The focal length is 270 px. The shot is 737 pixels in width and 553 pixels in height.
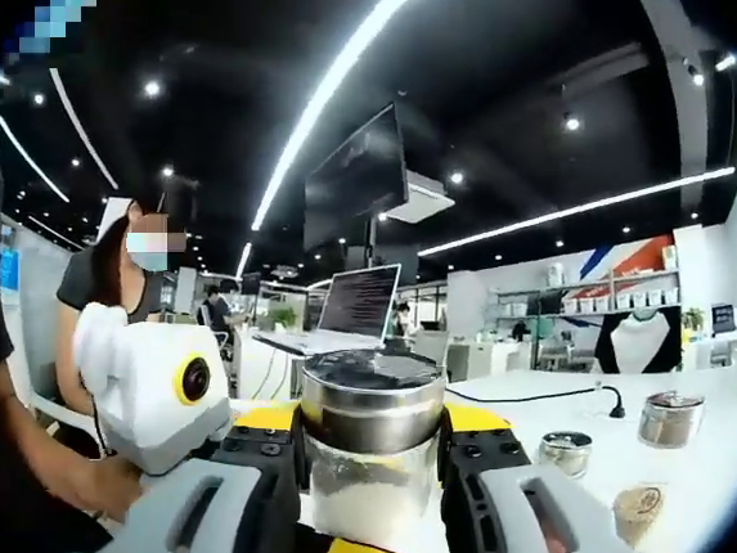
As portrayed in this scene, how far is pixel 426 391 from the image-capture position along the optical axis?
0.287 ft

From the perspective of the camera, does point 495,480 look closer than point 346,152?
Yes

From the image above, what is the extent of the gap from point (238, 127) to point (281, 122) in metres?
0.54

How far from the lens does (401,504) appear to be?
7.8 centimetres

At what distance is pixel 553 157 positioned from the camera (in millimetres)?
2459

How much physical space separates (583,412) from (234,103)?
3.31 meters

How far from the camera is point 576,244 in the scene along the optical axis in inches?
168.60

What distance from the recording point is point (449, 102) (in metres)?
2.13

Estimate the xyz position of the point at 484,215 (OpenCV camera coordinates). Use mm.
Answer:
(1874, -1003, 4063)

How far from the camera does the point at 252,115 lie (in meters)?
2.36

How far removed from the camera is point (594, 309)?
3461 mm

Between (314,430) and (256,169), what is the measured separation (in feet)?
12.85

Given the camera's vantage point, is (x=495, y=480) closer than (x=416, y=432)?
Yes

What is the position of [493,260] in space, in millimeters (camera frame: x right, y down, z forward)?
(2716, -364, 5493)

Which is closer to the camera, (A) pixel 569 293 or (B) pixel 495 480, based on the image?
(B) pixel 495 480

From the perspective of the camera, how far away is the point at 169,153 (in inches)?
109.62

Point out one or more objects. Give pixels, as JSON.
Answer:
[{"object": "white bench", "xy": [723, 470]}]

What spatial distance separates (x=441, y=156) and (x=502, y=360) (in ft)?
8.78
